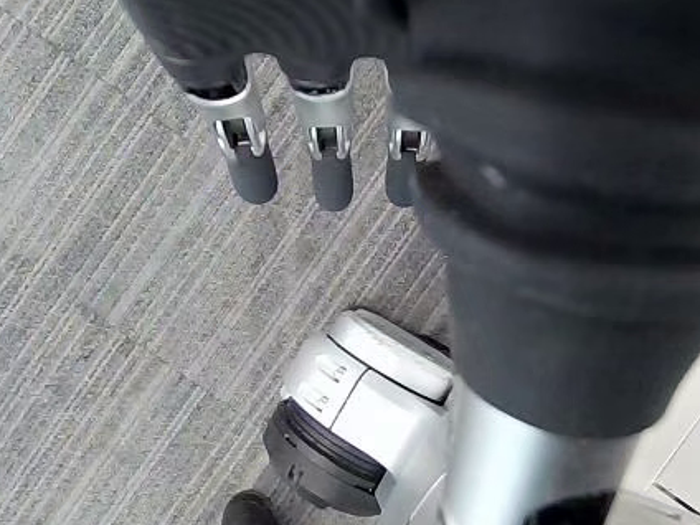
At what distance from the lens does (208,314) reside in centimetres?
63.1

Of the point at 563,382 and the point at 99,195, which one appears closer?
the point at 563,382

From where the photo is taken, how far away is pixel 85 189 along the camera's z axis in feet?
2.065

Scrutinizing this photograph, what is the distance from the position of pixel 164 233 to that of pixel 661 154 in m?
0.622

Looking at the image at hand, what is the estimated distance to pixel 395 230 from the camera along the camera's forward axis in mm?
601

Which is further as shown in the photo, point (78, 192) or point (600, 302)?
point (78, 192)

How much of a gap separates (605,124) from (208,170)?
1.957 ft

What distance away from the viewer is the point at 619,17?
0.053 metres

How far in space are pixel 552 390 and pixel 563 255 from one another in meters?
0.025

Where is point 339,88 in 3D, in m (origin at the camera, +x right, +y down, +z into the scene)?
(-0.002, -0.048, 0.139)

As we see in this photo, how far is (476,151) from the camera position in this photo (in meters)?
0.070

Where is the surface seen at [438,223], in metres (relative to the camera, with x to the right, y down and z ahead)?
(0.014, -0.006, 0.077)

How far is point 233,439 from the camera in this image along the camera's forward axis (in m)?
0.655

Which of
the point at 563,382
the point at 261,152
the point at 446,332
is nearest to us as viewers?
the point at 563,382

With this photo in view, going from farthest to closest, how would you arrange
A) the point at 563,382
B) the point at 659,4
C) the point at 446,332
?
the point at 446,332, the point at 563,382, the point at 659,4

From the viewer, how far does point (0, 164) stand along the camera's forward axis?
24.98 inches

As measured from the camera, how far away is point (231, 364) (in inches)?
25.06

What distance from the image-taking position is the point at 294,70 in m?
0.097

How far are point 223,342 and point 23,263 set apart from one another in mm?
247

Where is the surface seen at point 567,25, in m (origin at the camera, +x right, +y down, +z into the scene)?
(0.026, -0.028, 0.056)

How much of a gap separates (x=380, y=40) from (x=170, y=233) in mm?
589

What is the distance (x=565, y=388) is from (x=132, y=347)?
0.641 m

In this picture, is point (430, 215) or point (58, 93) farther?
point (58, 93)
